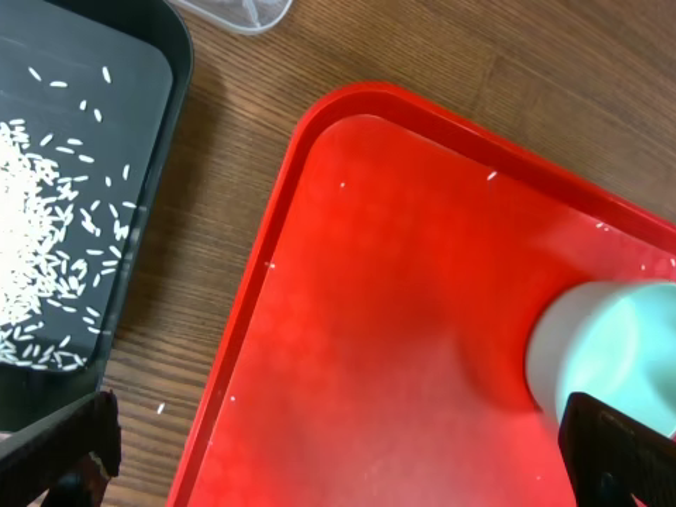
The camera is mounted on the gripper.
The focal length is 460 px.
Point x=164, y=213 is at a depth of 0.229 meters.
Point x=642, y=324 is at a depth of 0.307 meters.
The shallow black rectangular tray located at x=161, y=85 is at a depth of 0.217 meters.
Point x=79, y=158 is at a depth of 0.211 meters.
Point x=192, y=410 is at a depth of 0.247 meters.
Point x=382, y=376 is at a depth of 0.275 meters.
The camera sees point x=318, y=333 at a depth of 0.259 meters.
